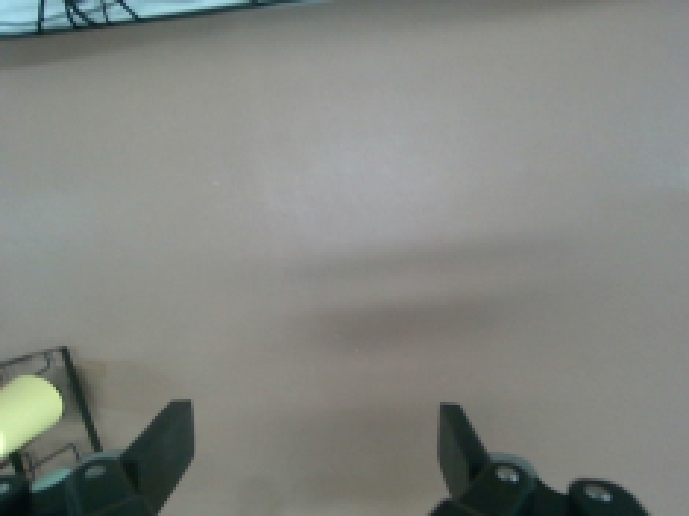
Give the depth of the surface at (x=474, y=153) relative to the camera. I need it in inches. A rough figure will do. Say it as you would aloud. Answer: twenty-one inches
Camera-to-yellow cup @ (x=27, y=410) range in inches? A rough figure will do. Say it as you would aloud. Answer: nineteen inches
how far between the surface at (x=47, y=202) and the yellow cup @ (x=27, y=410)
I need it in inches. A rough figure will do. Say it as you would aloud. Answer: eleven inches
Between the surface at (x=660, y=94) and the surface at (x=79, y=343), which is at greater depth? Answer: the surface at (x=79, y=343)
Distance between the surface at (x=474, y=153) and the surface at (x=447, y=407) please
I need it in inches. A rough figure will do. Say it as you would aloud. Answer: seventeen inches
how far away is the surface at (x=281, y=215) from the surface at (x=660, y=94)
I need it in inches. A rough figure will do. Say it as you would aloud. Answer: nineteen inches
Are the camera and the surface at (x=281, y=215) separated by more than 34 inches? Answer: no
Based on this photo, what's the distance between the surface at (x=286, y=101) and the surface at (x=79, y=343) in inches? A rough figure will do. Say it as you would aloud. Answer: eighteen inches
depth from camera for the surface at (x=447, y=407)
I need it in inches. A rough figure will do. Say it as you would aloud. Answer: six inches
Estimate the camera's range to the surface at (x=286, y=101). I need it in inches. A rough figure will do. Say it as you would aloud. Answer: twenty-one inches
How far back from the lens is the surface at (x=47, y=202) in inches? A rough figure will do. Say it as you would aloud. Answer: twenty-two inches
